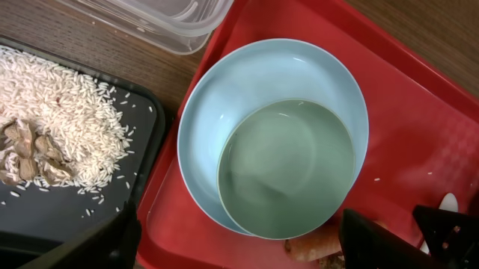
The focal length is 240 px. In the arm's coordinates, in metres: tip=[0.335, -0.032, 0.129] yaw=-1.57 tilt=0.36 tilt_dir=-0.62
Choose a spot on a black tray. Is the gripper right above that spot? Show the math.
Black tray: pixel (42, 220)
Where the gripper would land: (207, 147)
Error right in the picture ~ -0.144 m
Error up in the picture ~ -0.062 m
Picture right, in the arm's axes = (cos(yaw), sin(yaw)) = (cos(-1.57), sin(-1.57)) = (0.001, -1.000)
Picture up, in the arm's axes = (-sin(yaw), cos(yaw)) = (1.000, 0.001)
Move = error right * picture right + error up * picture up = -0.144 * (0.001, -1.000) + (-0.062) * (1.000, 0.001) = (-0.062, 0.144) m
Goal = tip + move = (0.335, -0.032) + (-0.062, 0.144) = (0.273, 0.112) m
Length of the move = sqrt((-0.062)**2 + 0.144**2) = 0.157 m
Lined up (within 0.02 m)? 0.157 >= 0.02, so no
